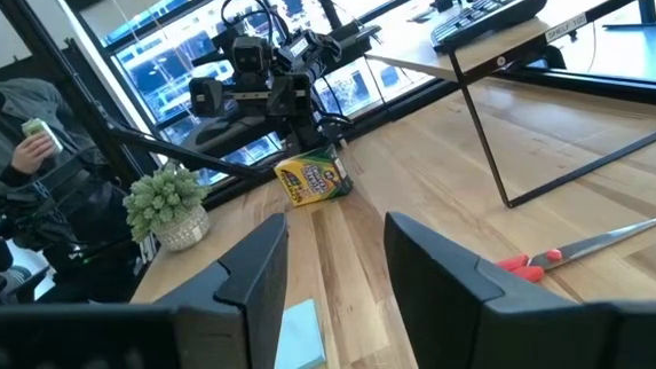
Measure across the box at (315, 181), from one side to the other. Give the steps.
Actual span ≈ 7.6 cm
Opposite edges: (305, 152), (321, 199)
Span in pixels = √((321 - 305)² + (199 - 152)²) = 50 px
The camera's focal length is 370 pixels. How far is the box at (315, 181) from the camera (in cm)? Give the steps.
Depth = focal length × actual span / span in pixels = 370 × 7.6 / 50 = 56.2 cm
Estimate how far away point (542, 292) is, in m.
0.063
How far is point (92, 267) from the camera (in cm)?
79.7
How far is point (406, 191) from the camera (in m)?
0.486
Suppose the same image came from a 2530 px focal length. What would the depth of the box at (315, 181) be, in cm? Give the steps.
Depth = focal length × actual span / span in pixels = 2530 × 7.6 / 50 = 384.6 cm
